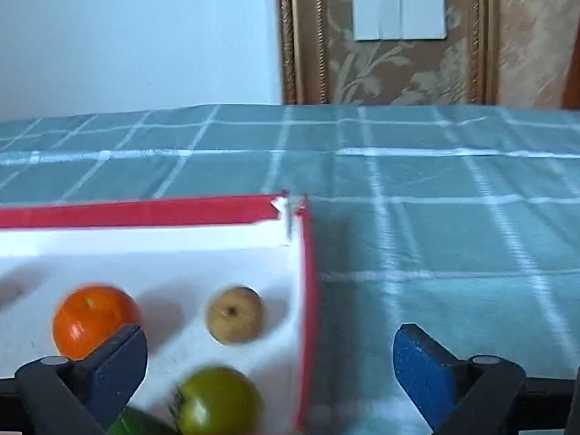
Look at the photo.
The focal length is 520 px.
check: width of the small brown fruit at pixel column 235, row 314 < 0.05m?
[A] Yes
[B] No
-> A
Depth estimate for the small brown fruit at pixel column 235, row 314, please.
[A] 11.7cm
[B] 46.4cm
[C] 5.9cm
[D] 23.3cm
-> D
